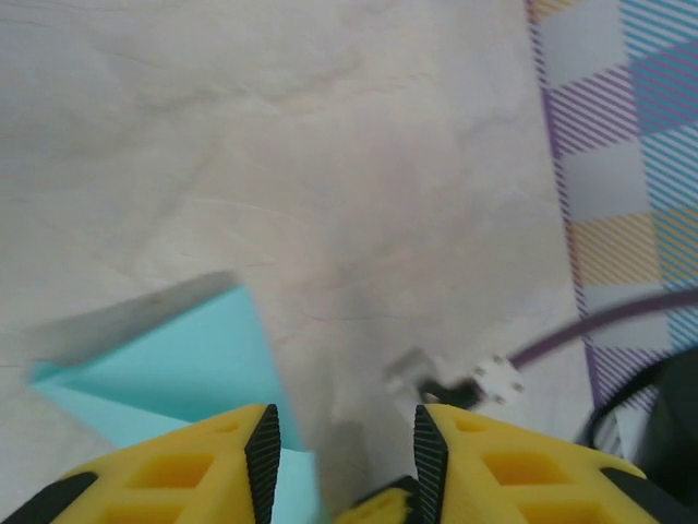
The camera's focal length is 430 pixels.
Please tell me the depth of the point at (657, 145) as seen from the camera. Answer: Approx. 49cm.
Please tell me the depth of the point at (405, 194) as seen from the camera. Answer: Approx. 30cm.
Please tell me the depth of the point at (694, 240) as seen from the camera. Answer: Approx. 48cm.
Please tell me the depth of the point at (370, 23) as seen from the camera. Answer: Approx. 29cm.
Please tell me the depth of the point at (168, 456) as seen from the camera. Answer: Approx. 7cm.
